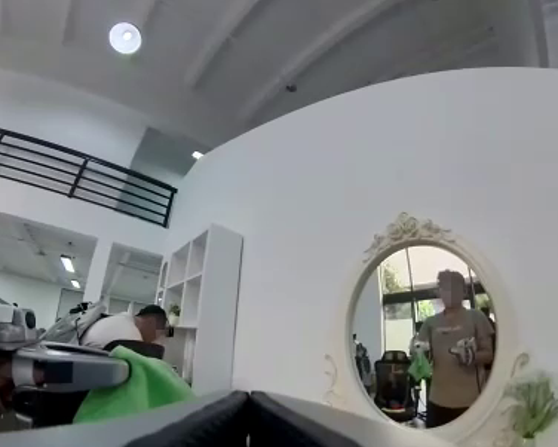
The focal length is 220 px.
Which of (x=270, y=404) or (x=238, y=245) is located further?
(x=238, y=245)

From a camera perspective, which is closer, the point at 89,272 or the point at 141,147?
the point at 89,272

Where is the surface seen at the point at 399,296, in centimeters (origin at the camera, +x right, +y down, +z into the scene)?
(42.9, 23.4, 71.4)

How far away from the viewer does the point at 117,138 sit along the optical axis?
10.894 ft

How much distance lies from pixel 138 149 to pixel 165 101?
995mm

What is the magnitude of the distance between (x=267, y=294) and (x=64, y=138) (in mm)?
4030

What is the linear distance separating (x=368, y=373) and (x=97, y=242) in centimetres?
330.7

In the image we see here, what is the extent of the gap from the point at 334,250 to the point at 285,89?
420.6 centimetres

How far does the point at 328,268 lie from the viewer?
0.94m

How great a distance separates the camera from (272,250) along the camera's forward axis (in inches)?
49.73

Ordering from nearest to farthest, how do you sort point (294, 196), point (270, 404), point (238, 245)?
point (270, 404) → point (294, 196) → point (238, 245)

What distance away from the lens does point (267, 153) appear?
1.72 m

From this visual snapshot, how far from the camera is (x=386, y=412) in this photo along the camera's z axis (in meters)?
0.54

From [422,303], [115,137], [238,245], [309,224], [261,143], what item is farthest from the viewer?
[115,137]

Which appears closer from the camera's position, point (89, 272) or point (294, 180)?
point (294, 180)

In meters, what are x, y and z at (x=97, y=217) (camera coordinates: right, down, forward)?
(-2.491, -0.210, 2.575)

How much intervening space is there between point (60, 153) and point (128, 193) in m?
1.27

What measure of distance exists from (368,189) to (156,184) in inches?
137.66

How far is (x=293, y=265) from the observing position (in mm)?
1104

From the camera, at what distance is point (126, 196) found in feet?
10.14

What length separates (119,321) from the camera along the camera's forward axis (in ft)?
2.99

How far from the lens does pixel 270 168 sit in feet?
5.26

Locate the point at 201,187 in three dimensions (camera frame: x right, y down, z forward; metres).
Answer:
(-0.921, -0.452, 2.638)
